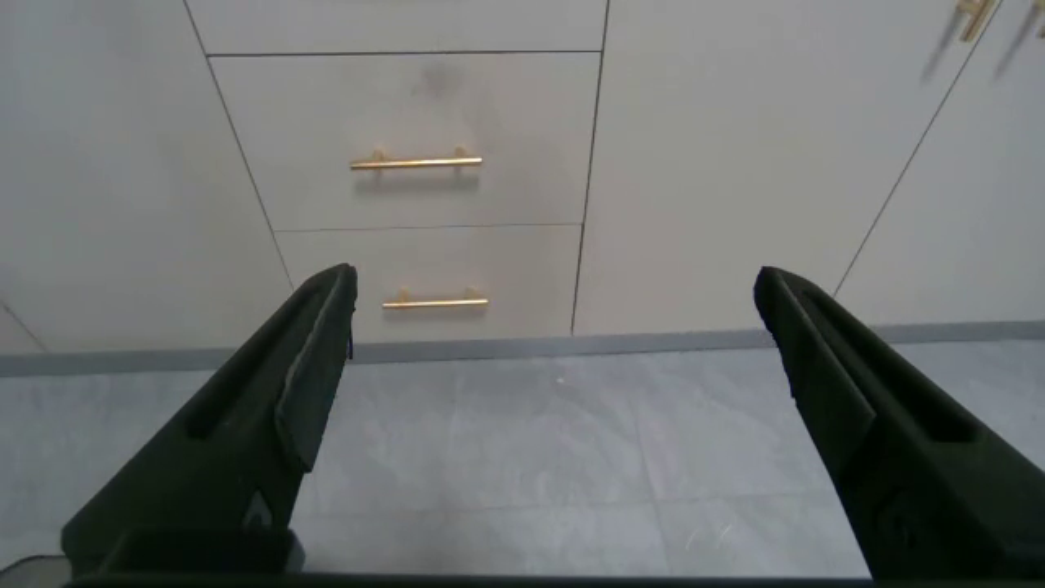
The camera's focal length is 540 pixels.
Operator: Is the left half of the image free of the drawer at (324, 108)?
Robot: no
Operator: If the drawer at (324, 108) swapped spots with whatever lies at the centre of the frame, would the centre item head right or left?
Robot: left
